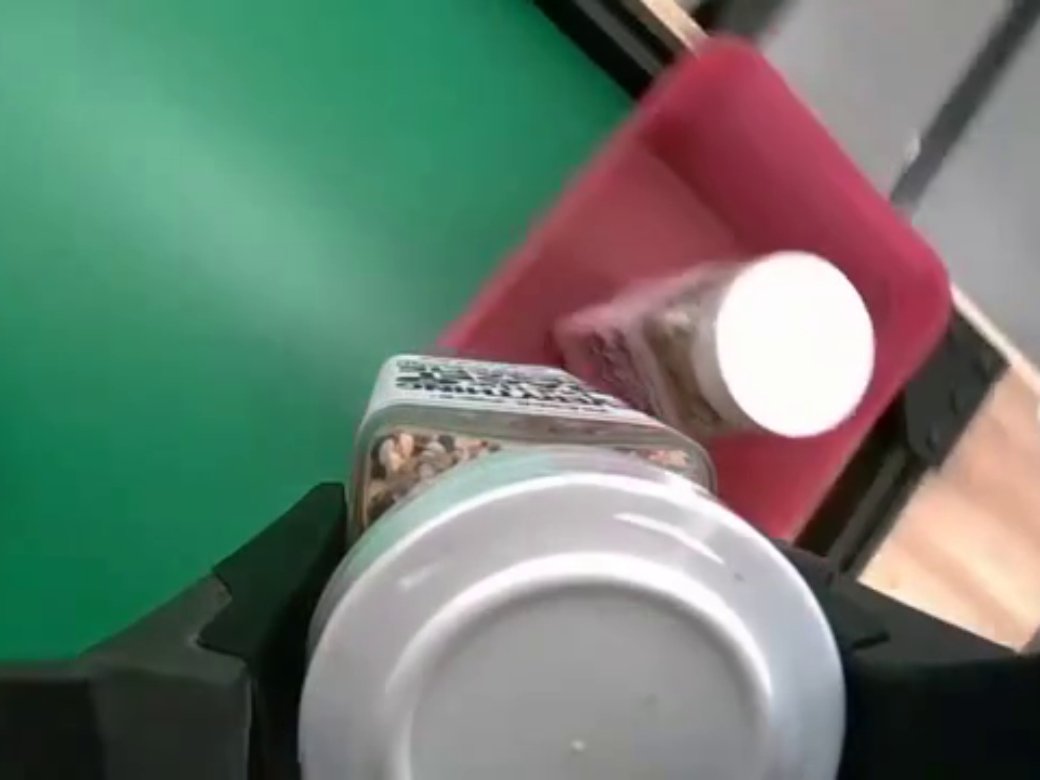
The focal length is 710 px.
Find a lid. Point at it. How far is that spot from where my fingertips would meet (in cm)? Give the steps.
Where the fingertips would meet: at (498, 514), depth ≈ 10.9 cm
Lid: at (796, 332), depth ≈ 16.8 cm
Ahead = object depth - fingertip depth = 16.8 - 10.9 = 5.9 cm
Right of the fingertips ≈ 7.7 cm
Down from the fingertips ≈ -3.3 cm
Straight-line distance = sqrt(ahead^2 + right^2 + down^2) = sqrt(5.9^2 + 7.7^2 + (-3.3)^2) = 10.2 cm
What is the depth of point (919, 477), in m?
0.292
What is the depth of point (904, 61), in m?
0.305
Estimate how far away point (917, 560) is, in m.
0.316
